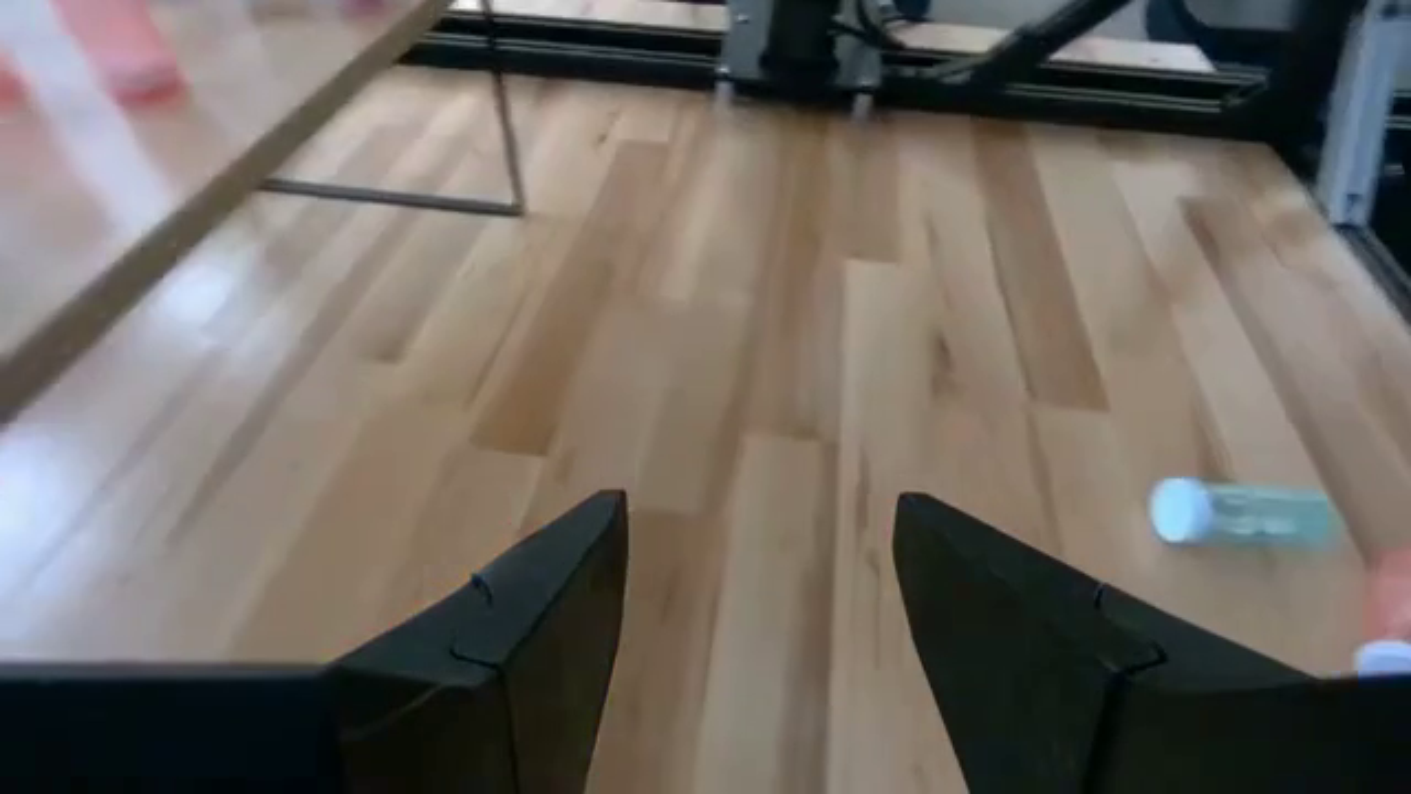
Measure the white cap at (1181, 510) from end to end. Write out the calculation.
Real size ≈ 2.6 cm
Edges: (1181, 479), (1181, 541)
Size in pixels = 541 − 479 = 62 px
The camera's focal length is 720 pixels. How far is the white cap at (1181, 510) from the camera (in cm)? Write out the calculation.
Distance from the camera = focal length × real size / size in pixels = 720 × 2.6 / 62 = 30.2 cm
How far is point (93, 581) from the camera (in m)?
0.280
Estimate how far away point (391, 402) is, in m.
0.348
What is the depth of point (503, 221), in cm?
45.1
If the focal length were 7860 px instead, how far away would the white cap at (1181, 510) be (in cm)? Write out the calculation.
Distance from the camera = focal length × real size / size in pixels = 7860 × 2.6 / 62 = 329.6 cm
